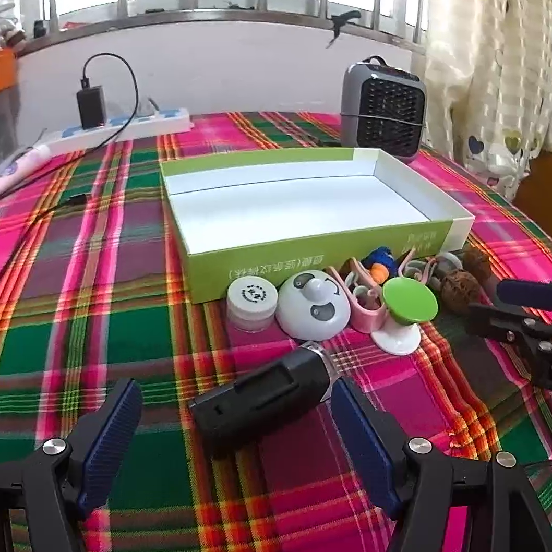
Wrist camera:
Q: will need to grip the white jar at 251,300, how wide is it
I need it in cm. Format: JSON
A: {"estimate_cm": 2.6}
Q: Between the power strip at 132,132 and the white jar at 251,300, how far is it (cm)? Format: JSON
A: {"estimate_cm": 39.3}
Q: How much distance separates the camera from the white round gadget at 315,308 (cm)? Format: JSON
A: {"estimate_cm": 16.5}
